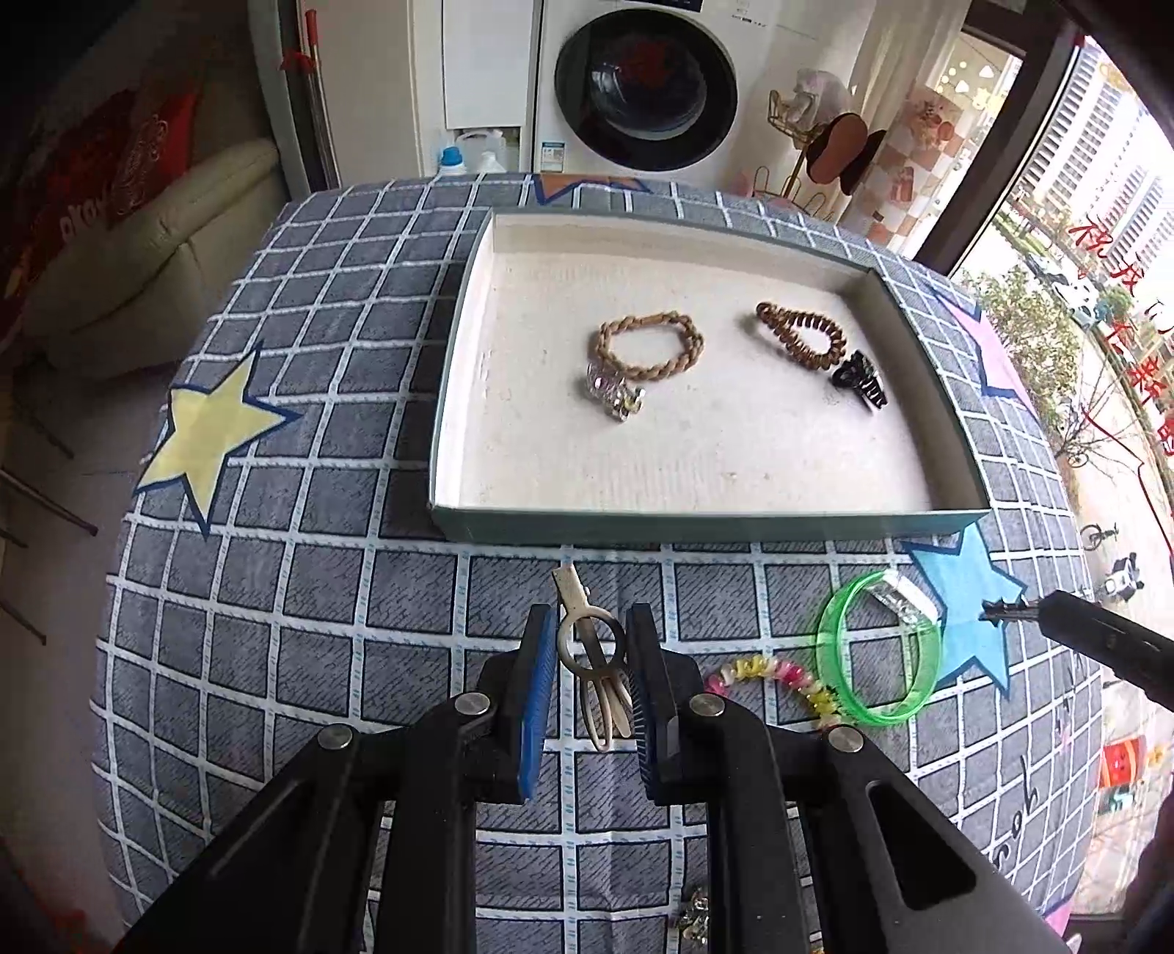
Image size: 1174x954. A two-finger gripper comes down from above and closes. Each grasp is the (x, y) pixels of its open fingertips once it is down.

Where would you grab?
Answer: [[804, 374], [813, 310]]

